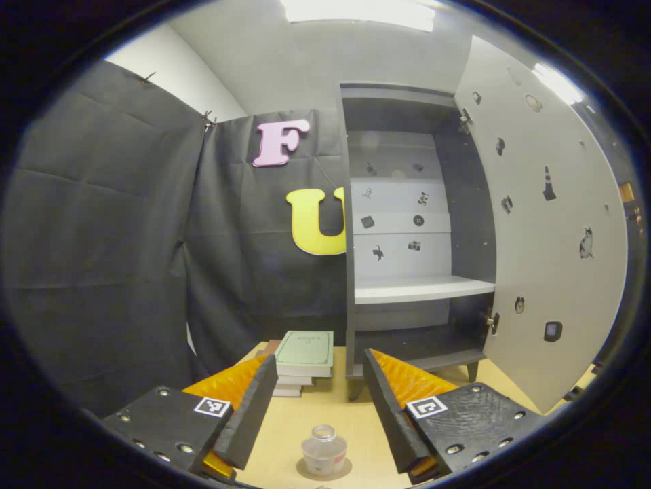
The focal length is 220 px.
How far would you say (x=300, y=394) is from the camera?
0.48 m

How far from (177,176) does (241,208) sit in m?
0.42

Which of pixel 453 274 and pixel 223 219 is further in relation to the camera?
pixel 223 219

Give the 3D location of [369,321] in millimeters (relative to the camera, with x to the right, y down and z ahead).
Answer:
(154, 299, 690)

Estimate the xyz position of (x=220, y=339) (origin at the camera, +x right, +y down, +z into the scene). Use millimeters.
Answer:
(-534, 546, 911)

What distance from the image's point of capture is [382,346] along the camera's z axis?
0.56 metres

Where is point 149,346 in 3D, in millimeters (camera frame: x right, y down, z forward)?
(-727, 476, 577)

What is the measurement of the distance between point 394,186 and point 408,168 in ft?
0.37

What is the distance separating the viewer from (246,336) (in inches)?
36.07

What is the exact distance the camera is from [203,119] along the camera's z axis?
1.01m

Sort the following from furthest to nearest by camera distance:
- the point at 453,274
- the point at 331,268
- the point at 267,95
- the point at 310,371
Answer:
1. the point at 267,95
2. the point at 331,268
3. the point at 453,274
4. the point at 310,371

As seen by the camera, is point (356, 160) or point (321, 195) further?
point (321, 195)

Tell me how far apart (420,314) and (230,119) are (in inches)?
107.58

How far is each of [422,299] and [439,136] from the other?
70.9cm

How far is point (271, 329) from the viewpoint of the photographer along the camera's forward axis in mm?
903

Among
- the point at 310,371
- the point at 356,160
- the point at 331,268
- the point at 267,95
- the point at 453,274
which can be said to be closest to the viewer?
the point at 310,371

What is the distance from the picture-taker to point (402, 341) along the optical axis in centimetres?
57.9

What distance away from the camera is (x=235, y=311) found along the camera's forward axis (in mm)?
930

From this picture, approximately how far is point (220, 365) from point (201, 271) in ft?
1.96

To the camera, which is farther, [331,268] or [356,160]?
[331,268]

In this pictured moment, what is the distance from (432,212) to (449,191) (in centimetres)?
11.1

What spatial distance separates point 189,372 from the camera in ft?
2.40

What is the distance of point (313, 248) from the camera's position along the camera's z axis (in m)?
0.90
